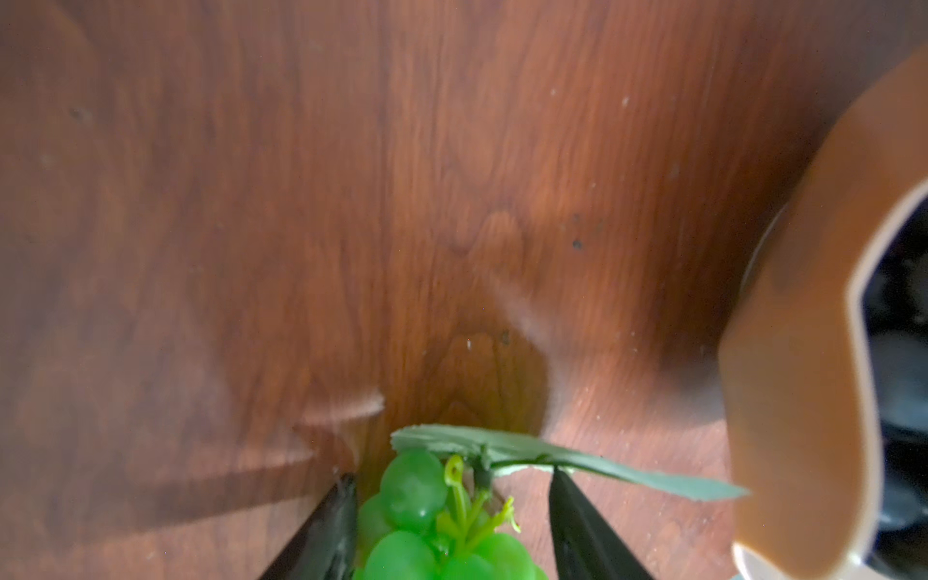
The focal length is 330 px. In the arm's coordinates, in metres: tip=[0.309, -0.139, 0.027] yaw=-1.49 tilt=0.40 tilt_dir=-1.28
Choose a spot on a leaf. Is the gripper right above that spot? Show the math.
Leaf: at (507, 452)
Where the gripper would land: (458, 480)
Offset right in the image ≈ 0.015 m
Offset up in the image ≈ 0.007 m
Image right, in the arm's axes = (cos(yaw), sin(yaw)) = (cos(-1.49), sin(-1.49)) = (0.081, -0.997)
Image up, in the arm's axes = (-sin(yaw), cos(yaw)) = (0.997, 0.081)
Move = offset right × image right + offset up × image up = 0.015 × (0.081, -0.997) + 0.007 × (0.997, 0.081) = (0.008, -0.014) m
Goal = tip + move = (0.309, -0.139) + (0.008, -0.014) = (0.317, -0.153) m
Distance to move = √(0.008² + (-0.014)²) = 0.016 m
Lined up (within 0.02 m)? 0.016 < 0.02, so yes
